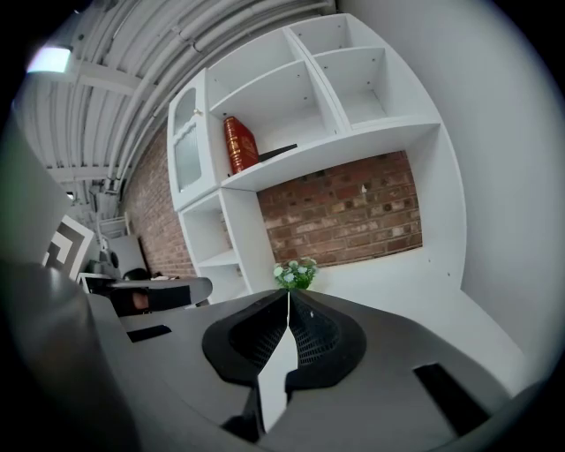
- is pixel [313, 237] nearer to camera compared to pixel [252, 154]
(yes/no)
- No.
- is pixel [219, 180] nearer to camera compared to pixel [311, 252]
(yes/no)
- Yes.
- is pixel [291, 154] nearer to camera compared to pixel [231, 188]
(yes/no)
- Yes.
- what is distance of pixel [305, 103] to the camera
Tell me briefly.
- It's 462 millimetres away.
